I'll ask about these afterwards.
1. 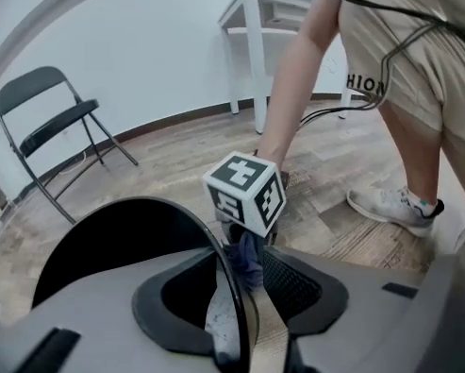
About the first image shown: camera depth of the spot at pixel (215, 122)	103.1 centimetres
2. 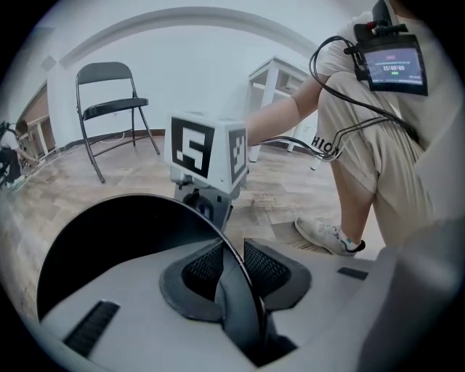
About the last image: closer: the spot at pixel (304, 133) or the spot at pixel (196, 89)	The spot at pixel (196, 89)
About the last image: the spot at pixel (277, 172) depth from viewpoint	77.4 centimetres
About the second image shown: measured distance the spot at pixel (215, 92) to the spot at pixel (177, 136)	129.4 centimetres
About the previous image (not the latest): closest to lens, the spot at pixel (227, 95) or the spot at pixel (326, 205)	The spot at pixel (326, 205)
